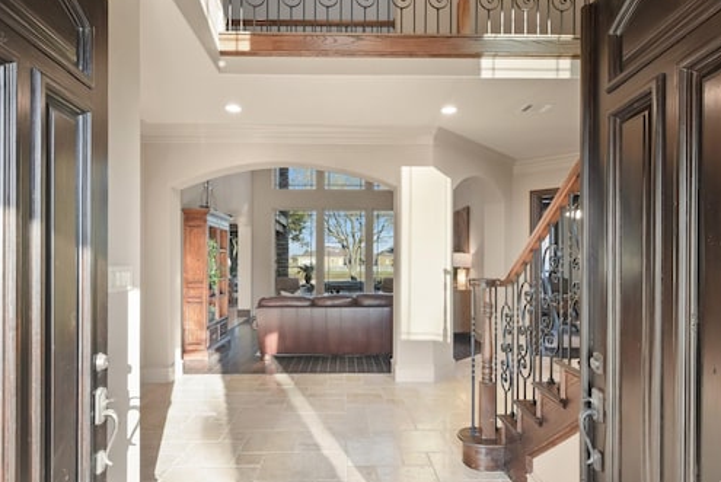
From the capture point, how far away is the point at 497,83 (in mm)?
3934

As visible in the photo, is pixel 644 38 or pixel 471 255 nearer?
pixel 644 38

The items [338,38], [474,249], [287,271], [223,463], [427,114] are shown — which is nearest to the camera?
[223,463]

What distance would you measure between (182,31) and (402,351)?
12.5 ft

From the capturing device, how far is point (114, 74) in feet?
6.48

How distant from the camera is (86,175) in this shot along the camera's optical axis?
1.14 metres

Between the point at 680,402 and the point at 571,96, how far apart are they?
3.89 meters

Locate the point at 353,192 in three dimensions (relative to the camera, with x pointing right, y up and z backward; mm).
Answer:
(-190, 1134, -10807)

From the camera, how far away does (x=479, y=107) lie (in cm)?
449

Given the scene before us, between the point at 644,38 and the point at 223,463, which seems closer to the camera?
the point at 644,38

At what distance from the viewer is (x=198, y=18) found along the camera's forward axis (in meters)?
3.04

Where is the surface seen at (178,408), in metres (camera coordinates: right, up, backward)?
(-1.71, -1.58, -4.04)

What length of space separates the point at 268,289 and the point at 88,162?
9589mm

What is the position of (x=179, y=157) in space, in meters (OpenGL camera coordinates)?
(-2.11, 0.96, -5.19)

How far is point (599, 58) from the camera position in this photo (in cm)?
126

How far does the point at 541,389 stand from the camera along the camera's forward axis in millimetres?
2451

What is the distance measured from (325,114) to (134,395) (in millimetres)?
3430

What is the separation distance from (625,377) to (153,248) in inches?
197

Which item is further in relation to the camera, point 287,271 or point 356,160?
point 287,271

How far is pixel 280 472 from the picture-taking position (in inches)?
111

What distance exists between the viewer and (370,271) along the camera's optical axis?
10.9 m

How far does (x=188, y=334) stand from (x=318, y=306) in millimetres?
1803

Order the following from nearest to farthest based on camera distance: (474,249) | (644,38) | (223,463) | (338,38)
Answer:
(644,38)
(223,463)
(338,38)
(474,249)
